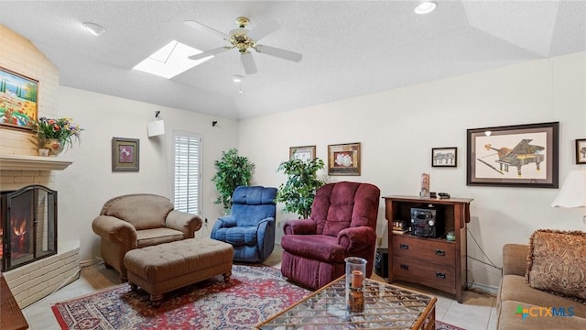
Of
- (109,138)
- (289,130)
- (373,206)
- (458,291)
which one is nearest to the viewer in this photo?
(458,291)

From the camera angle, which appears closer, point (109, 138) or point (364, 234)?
point (364, 234)

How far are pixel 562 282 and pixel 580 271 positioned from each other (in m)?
0.12

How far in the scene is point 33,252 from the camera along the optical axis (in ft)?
9.23

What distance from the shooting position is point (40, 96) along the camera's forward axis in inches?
120

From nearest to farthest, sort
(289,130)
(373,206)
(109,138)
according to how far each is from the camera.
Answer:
(373,206)
(109,138)
(289,130)

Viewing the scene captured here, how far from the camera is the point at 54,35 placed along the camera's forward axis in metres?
2.67

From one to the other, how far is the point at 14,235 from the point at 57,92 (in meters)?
1.67

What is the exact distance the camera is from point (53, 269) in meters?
2.91

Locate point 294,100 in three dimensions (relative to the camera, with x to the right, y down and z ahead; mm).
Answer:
(22, -1049, 4473)

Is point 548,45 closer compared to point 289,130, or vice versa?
point 548,45

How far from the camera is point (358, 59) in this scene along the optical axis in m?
3.13

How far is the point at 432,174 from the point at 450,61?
4.21ft

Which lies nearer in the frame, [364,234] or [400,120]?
[364,234]

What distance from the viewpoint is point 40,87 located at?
9.94 ft

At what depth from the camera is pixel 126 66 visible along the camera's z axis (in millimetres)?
3461

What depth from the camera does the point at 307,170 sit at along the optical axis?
157 inches

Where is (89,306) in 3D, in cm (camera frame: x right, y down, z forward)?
(-190, 132, 256)

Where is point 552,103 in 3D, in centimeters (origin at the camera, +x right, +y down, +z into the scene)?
(251, -60, 266)

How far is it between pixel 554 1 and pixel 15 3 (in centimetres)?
421

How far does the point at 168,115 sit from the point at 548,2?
4.78m

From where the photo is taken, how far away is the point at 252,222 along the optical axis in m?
4.27

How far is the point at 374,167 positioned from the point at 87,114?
4.00m
